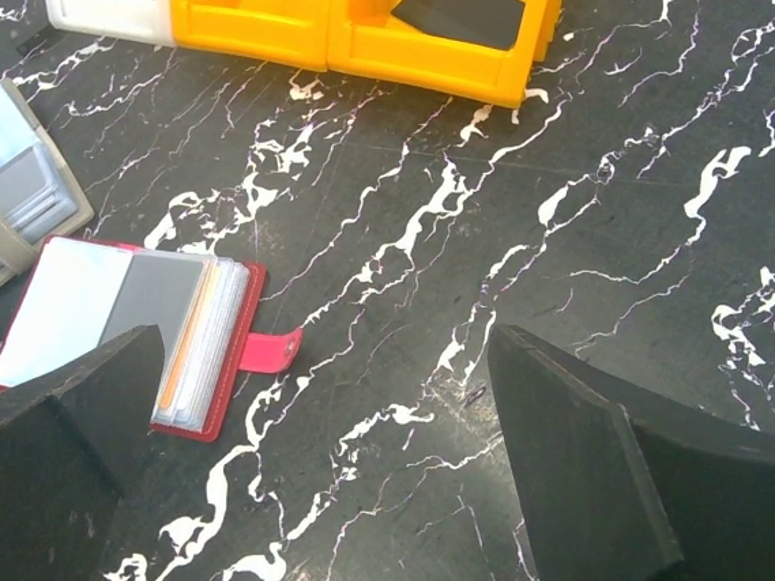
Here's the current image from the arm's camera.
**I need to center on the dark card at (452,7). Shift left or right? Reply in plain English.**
It's right for the dark card at (452,7).

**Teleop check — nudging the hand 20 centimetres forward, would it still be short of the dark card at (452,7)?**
Yes.

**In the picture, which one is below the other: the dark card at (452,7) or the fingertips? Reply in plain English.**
In the picture, the fingertips are below the dark card at (452,7).

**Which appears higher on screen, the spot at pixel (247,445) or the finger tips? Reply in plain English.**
In the photo, the finger tips appear higher than the spot at pixel (247,445).

